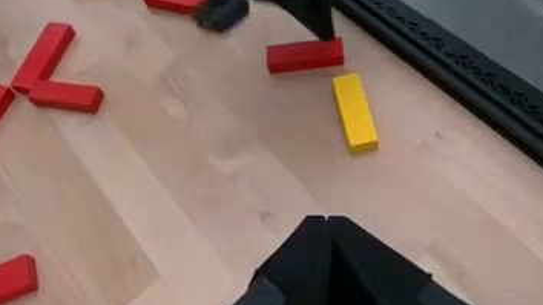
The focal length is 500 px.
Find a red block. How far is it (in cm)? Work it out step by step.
Pixel: (304, 57)
Edge pixels: (268, 60), (342, 51)
Size in the image = √((342 - 268)² + (60 - 51)²) = 75 px
Physical size ≈ 7.5 cm
Depth = focal length × physical size / size in the image = 500 × 7.5 / 75 = 50.0 cm
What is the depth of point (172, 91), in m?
0.51
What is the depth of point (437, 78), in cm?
46.7
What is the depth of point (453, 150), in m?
0.44
